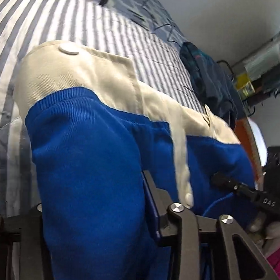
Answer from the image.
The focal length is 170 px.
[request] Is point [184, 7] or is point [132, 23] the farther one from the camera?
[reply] point [184, 7]
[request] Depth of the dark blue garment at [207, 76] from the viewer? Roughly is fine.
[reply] around 438 mm
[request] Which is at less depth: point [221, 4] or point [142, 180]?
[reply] point [142, 180]
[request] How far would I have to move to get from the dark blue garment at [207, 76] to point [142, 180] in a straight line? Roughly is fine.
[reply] around 436 mm
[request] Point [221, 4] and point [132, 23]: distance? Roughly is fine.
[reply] around 1616 mm
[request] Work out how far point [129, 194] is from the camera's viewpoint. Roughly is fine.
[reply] around 77 mm
